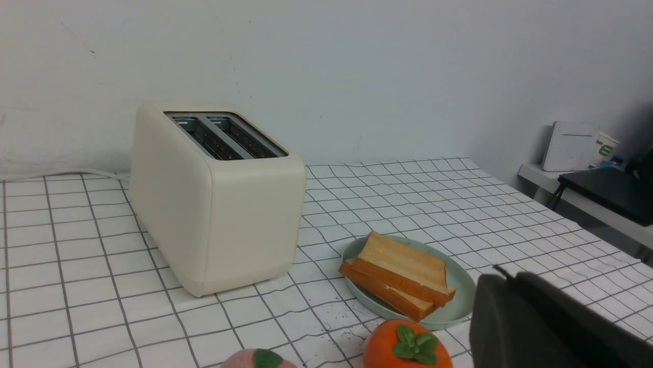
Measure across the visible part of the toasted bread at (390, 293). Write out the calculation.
True size ≈ 12.0 cm
Edges: (340, 266), (428, 314)
Apparent size = √((428 - 340)² + (314 - 266)²) = 100 px
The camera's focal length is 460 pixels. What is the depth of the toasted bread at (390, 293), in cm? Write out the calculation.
Depth = focal length · true size / apparent size = 460 · 12.0 / 100 = 55.2 cm
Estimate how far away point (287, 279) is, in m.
0.585
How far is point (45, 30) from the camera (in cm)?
61.0
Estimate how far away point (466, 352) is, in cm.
54.2
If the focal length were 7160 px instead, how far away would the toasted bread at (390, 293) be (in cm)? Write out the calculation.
Depth = focal length · true size / apparent size = 7160 · 12.0 / 100 = 859.2 cm
